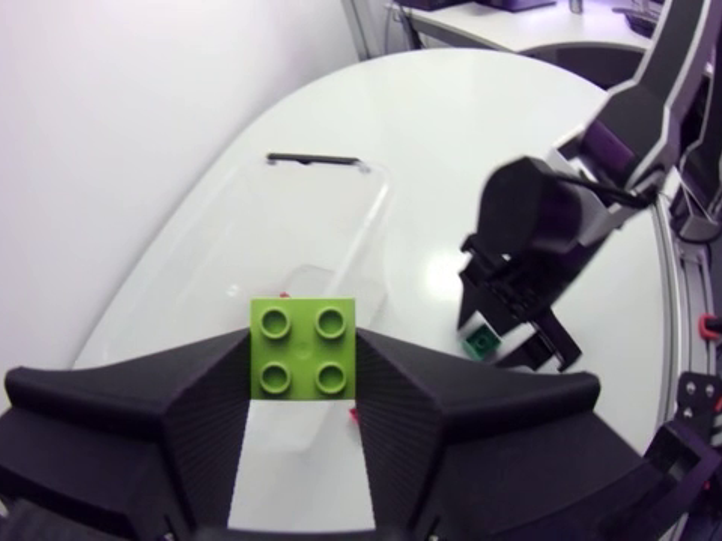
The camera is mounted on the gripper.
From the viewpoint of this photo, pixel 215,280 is 34.7 centimetres away.
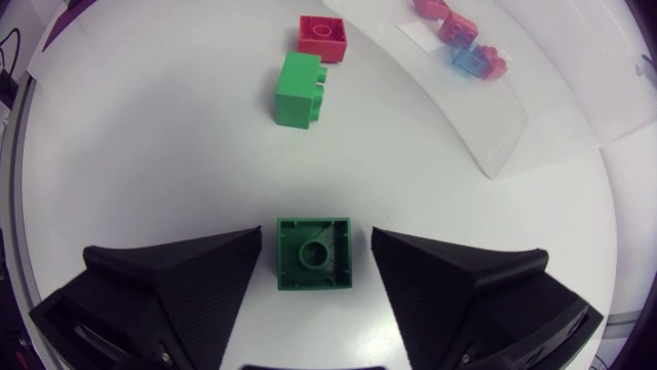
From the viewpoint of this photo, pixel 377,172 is 13.4 centimetres away.
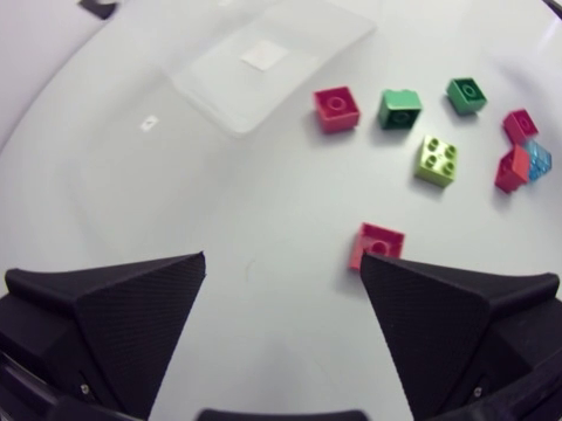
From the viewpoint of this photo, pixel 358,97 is 22.4 centimetres away.
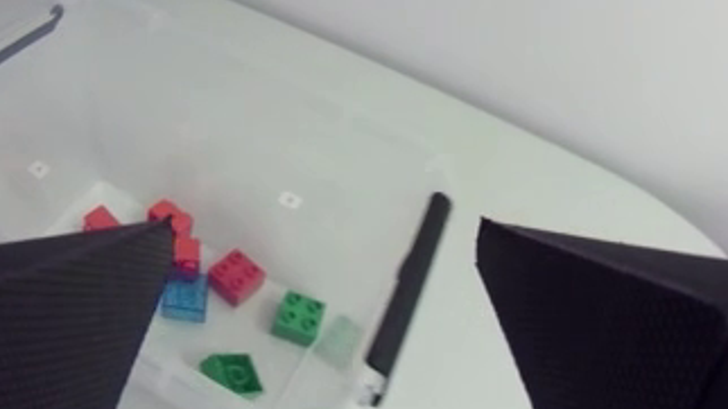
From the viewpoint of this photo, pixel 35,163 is 32.7 centimetres away.
